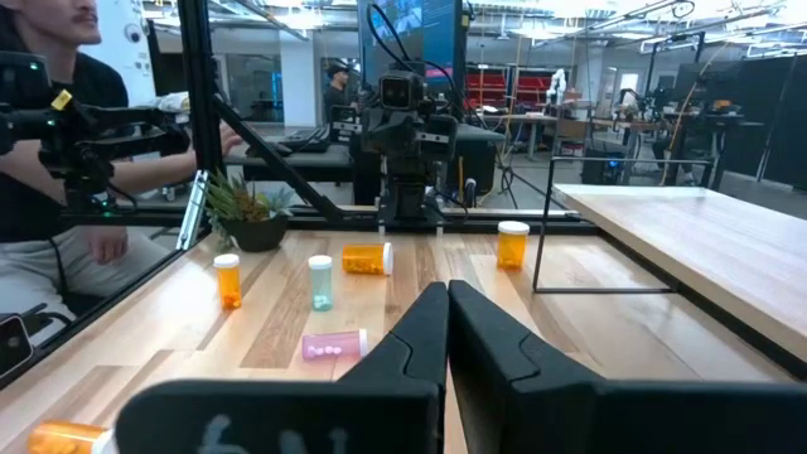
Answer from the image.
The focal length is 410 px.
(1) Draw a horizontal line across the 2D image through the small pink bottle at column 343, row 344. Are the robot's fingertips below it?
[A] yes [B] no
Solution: B
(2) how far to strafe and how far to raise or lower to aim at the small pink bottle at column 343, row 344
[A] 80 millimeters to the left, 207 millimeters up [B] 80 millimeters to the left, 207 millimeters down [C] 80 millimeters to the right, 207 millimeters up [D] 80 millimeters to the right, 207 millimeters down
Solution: B
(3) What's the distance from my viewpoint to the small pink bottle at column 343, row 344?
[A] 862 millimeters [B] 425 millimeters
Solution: B
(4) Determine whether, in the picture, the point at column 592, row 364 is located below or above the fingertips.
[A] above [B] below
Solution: B
